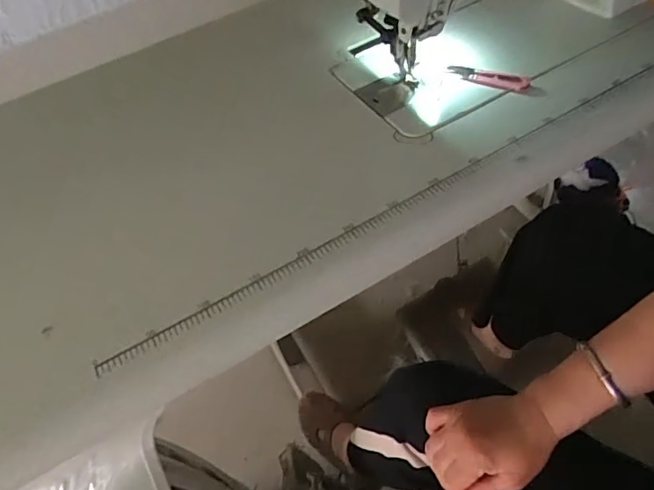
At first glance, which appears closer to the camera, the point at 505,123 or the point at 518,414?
the point at 518,414

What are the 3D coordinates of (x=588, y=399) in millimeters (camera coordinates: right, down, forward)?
(236, 139, 465)

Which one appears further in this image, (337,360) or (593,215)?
(337,360)

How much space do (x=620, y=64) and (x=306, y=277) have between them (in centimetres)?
42.0

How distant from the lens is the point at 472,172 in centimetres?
51.6

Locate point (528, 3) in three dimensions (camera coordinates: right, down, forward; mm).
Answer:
(278, -334, 711)

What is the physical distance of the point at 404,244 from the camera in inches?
19.50

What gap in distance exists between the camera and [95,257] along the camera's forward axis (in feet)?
2.786

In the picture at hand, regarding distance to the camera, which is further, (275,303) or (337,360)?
(337,360)

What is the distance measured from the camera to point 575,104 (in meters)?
0.551

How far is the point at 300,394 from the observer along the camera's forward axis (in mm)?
1084

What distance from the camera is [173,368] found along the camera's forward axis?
1.454ft

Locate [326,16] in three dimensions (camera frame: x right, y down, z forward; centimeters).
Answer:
(-0.1, -32.5, 73.2)

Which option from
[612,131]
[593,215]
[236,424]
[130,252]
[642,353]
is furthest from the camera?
[236,424]

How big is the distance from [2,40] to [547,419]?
2661 millimetres

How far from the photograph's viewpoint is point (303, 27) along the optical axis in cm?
74.8

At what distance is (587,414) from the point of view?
46.6cm

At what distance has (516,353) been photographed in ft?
3.188

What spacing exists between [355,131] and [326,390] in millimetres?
568

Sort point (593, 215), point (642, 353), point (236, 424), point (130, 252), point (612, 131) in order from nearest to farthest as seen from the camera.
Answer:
point (642, 353) < point (612, 131) < point (593, 215) < point (130, 252) < point (236, 424)

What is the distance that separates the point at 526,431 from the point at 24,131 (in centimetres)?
73.6

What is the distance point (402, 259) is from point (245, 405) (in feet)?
2.222

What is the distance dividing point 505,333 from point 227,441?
22.56 inches
